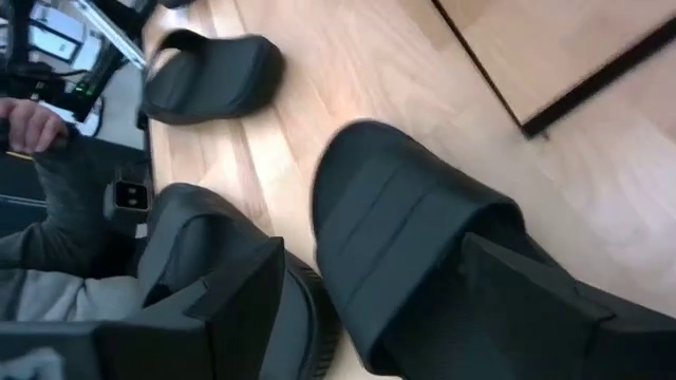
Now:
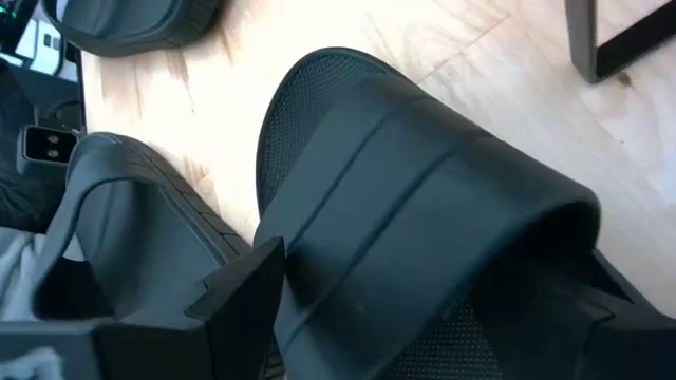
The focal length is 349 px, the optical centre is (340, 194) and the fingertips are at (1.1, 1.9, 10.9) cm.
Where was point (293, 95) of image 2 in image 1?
[336, 153]
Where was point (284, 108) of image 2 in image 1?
[330, 162]
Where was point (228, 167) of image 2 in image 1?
[282, 207]
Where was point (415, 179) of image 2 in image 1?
[416, 202]
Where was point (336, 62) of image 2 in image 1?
[367, 128]
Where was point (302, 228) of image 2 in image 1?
[344, 244]
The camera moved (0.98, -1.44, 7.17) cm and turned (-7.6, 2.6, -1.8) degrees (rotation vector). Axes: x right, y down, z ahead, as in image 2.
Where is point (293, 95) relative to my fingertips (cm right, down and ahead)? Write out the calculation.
Match in image 1: (336, 153)
Lens distortion: small
Corrected for the turn = (336, 153) rotated by (7.6, -2.6, 1.8) degrees = (322, 105)
Parallax in x = 322 - 293 = 29 px
Pixels from centre = 322 - 340 = -18 px
Depth = (focal length * move right - pixels from centre * move ahead) / parallax = (349 * 0.98 - (-18) * 7.17) / 29 = (342.02 - (-129.06)) / 29 = 471.08 / 29 = 16.2 cm
Right of the camera = (x - centre x) * depth / focal length = (293 - 340) * 16.2 / 349 = -2.2 cm
Down from the camera = (y - centre y) * depth / focal length = (95 - 194) * 16.2 / 349 = -4.6 cm
Offset = (right, down, depth) - fingertips = (-2.2, -4.6, 16.2) - (1.1, 1.9, 10.9) = (-3.3, -6.5, 5.3) cm
Between the fingers? no
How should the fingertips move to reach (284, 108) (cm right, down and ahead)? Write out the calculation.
Match in image 1: (330, 162)
Lens distortion: small
Corrected for the turn = (330, 162) rotated by (7.6, -2.6, 1.8) degrees = (315, 114)
Parallax in x = 315 - 284 = 31 px
Pixels from centre = 315 - 340 = -25 px
Depth = (focal length * move right - pixels from centre * move ahead) / parallax = (349 * 0.98 - (-25) * 7.17) / 31 = (342.02 - (-179.25)) / 31 = 521.27 / 31 = 16.8 cm
Right of the camera = (x - centre x) * depth / focal length = (284 - 340) * 16.8 / 349 = -2.7 cm
Down from the camera = (y - centre y) * depth / focal length = (108 - 194) * 16.8 / 349 = -4.1 cm
Offset = (right, down, depth) - fingertips = (-2.7, -4.1, 16.8) - (1.1, 1.9, 10.9) = (-3.8, -6.0, 5.9) cm
Between the fingers? no
